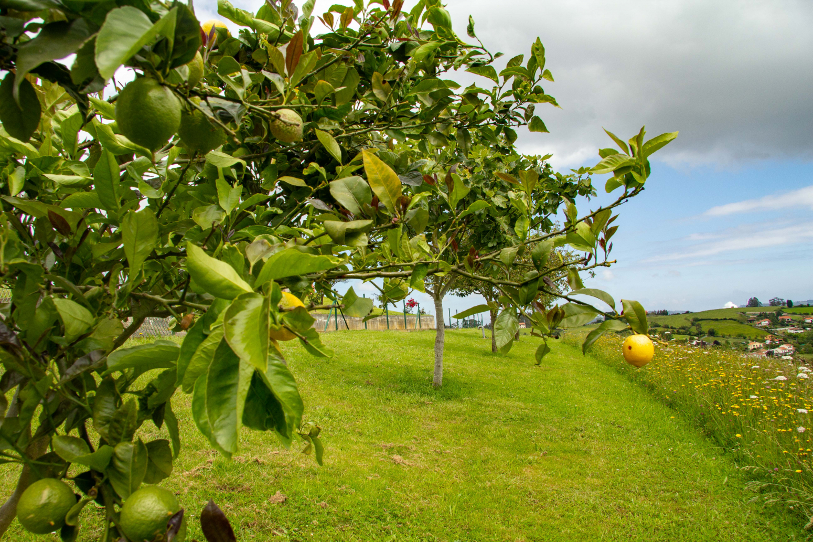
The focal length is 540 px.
Who's closer to the camera, the green lemon at pixel x=147, y=113 or the yellow lemon at pixel x=286, y=304? the green lemon
Who's closer to the camera, the spot at pixel x=81, y=265 or the spot at pixel x=107, y=180? the spot at pixel x=107, y=180
Who's closer to the camera, the spot at pixel x=255, y=353 or the spot at pixel x=228, y=282? the spot at pixel x=255, y=353
What is the distance between the green lemon at pixel x=147, y=113 and the yellow lemon at pixel x=286, y=304, measured point to point (inches)? 10.7 in
What is the direct line distance between the spot at pixel x=255, y=353 and the spot at pixel x=81, y=265 (inches)? 31.6 in
